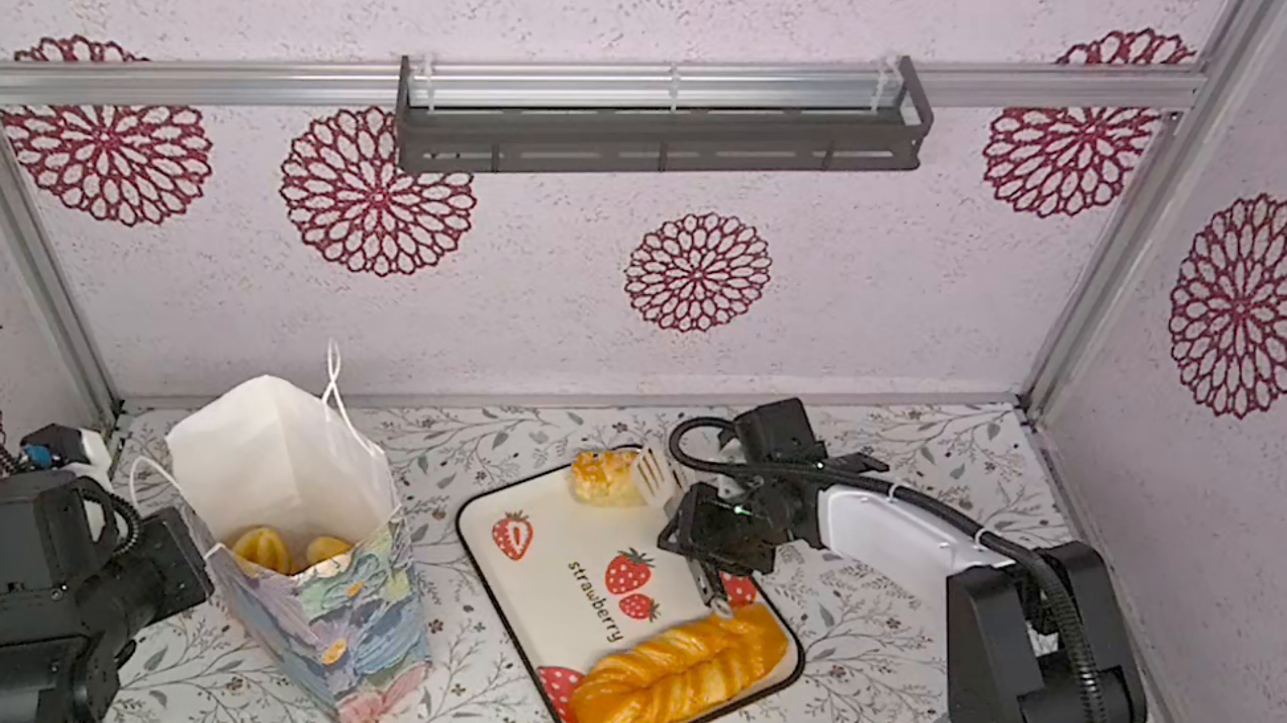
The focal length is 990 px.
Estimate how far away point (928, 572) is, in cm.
65.0
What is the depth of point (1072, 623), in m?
0.612
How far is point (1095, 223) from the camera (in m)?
1.095
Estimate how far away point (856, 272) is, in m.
1.153
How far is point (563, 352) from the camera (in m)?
1.241
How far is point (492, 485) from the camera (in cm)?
115.6
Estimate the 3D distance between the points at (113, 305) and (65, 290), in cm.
5.4
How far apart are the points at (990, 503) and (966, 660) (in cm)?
62.2
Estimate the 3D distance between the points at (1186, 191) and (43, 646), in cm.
112.4
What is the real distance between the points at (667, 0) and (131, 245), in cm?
63.1
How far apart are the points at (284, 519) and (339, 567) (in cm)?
26.6
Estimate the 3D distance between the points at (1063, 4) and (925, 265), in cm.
29.9
